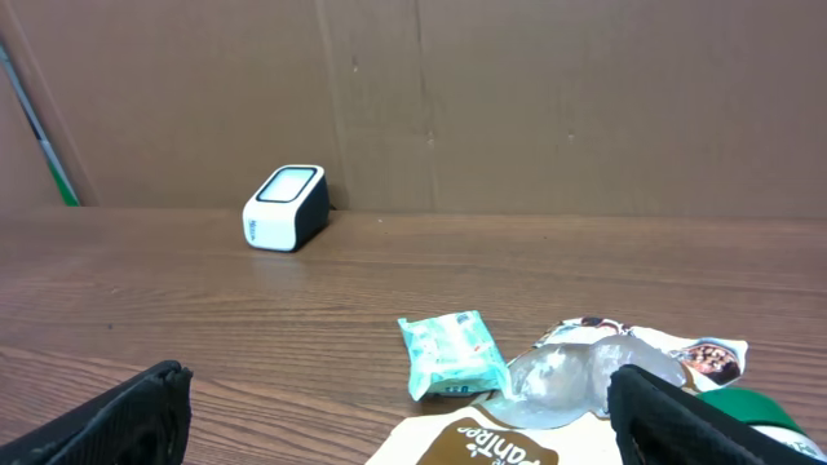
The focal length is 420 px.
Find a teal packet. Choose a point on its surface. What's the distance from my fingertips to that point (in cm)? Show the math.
Where the fingertips would meet: pixel (408, 384), depth ≈ 9.5 cm
Teal packet: pixel (458, 363), depth ≈ 30.2 cm
Forward = object depth − fingertip depth = 30.2 − 9.5 = 20.7 cm
Right of the fingertips ≈ 3.5 cm
Down from the fingertips ≈ 6.1 cm
Distance = √(forward² + right² + down²) = √(20.7² + 3.5² + 6.1²) = 21.9 cm
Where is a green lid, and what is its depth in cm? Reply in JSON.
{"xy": [744, 404], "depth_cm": 21.9}
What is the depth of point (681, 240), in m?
0.51
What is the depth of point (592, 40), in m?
0.50
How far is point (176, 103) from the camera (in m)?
0.74
